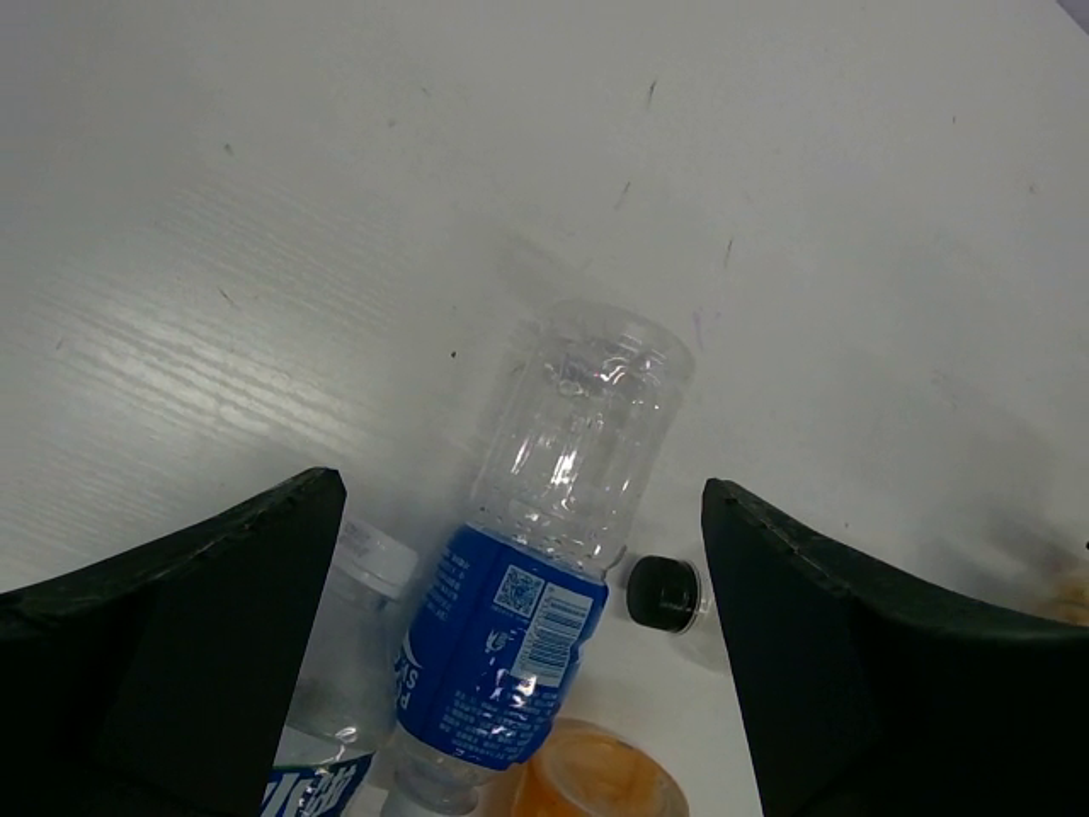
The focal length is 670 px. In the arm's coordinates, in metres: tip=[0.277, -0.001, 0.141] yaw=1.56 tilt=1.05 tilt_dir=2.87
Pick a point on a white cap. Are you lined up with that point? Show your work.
White cap: pixel (371, 557)
Where the gripper would land if it went straight down: (396, 489)
Offset right in the picture ≈ -0.016 m
Offset up in the picture ≈ -0.022 m
Picture right, in the arm's axes = (cos(yaw), sin(yaw)) = (cos(1.56), sin(1.56)) = (0.011, 1.000)
Picture up, in the arm's axes = (-sin(yaw), cos(yaw)) = (-1.000, 0.011)
Move = offset right * picture right + offset up * picture up = -0.016 * (0.011, 1.000) + (-0.022) * (-1.000, 0.011) = (0.022, -0.016) m
Goal = tip + move = (0.277, -0.001) + (0.022, -0.016) = (0.299, -0.017) m
Distance to move = sqrt(0.022^2 + (-0.016)^2) = 0.027 m
Lined up (within 0.02 m)? 0.027 >= 0.02, so no
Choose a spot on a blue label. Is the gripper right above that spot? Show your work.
Blue label: pixel (504, 622)
Where the gripper would land if it went straight down: (396, 489)
Offset right in the picture ≈ 0.025 m
Offset up in the picture ≈ -0.043 m
Picture right, in the arm's axes = (cos(yaw), sin(yaw)) = (cos(1.56), sin(1.56)) = (0.011, 1.000)
Picture up, in the arm's axes = (-sin(yaw), cos(yaw)) = (-1.000, 0.011)
Move = offset right * picture right + offset up * picture up = 0.025 * (0.011, 1.000) + (-0.043) * (-1.000, 0.011) = (0.043, 0.025) m
Goal = tip + move = (0.277, -0.001) + (0.043, 0.025) = (0.320, 0.024) m
Distance to move = sqrt(0.043^2 + 0.025^2) = 0.050 m
Lined up (within 0.02 m)? 0.050 >= 0.02, so no
